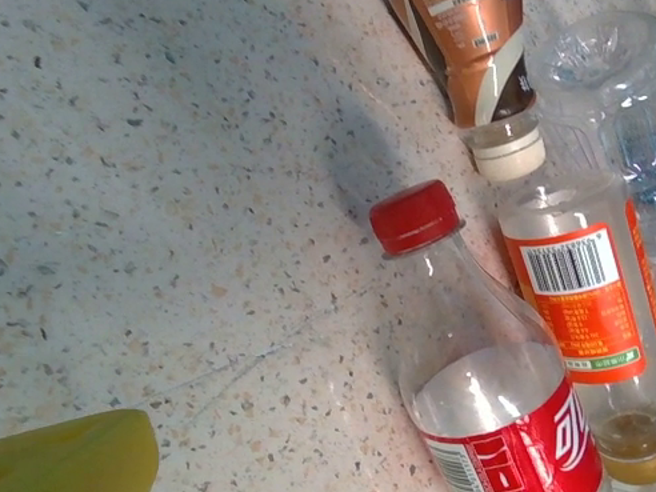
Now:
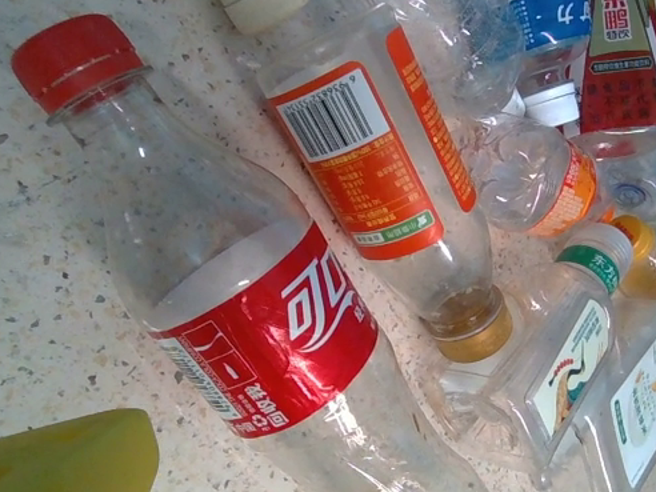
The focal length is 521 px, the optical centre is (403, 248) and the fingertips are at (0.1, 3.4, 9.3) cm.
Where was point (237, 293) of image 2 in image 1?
[527, 413]
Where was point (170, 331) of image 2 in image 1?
[461, 439]
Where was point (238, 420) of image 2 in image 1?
out of view
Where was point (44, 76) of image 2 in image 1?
[398, 228]
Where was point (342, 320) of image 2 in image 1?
[586, 444]
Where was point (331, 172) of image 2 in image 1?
[557, 306]
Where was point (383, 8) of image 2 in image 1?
[621, 181]
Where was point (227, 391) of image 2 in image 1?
out of view
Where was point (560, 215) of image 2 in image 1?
out of view
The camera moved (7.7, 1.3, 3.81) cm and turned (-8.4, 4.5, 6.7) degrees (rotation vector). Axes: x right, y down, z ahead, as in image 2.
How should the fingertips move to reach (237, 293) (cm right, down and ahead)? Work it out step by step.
In image 1: (527, 413)
Lens distortion: small
Without the rotation = (527, 413) rotated by (8.4, -4.5, -6.7) degrees = (494, 318)
Parallax in x = 494 − 237 = 257 px
Pixels from centre = 494 − 403 = 91 px
Depth = (focal length × move right − pixels from centre × move ahead) / parallax = (521 × 7.7 − 91 × 3.81) / 257 = (4011.7 − 346.71) / 257 = 3664.99 / 257 = 14.3 cm
Right of the camera = (x − centre x) × depth / focal length = (237 − 403) × 14.3 / 521 = -4.6 cm
Down from the camera = (y − centre y) × depth / focal length = (293 − 248) × 14.3 / 521 = 1.2 cm
From the fingertips = (right, down, depth) − fingertips = (-4.6, 1.2, 14.3) − (0.1, 3.4, 9.3) = (-4.7, -2.2, 5.0) cm
If I closed now, would that point be between the fingertips? no
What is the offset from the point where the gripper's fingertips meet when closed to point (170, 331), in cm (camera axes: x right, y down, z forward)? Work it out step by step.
In image 1: (461, 439)
Lens distortion: small
Without the rotation = (461, 439) rotated by (8.4, -4.5, -6.7) degrees = (435, 350)
Parallax in x = 435 − 170 = 265 px
Pixels from centre = 435 − 403 = 32 px
Depth = (focal length × move right − pixels from centre × move ahead) / parallax = (521 × 7.7 − 32 × 3.81) / 265 = (4011.7 − 121.92) / 265 = 3889.78 / 265 = 14.7 cm
Right of the camera = (x − centre x) × depth / focal length = (170 − 403) × 14.7 / 521 = -6.6 cm
Down from the camera = (y − centre y) × depth / focal length = (331 − 248) × 14.7 / 521 = 2.3 cm
From the fingertips = (right, down, depth) − fingertips = (-6.6, 2.3, 14.7) − (0.1, 3.4, 9.3) = (-6.7, -1.1, 5.4) cm
If I closed now, would that point be between the fingertips? no
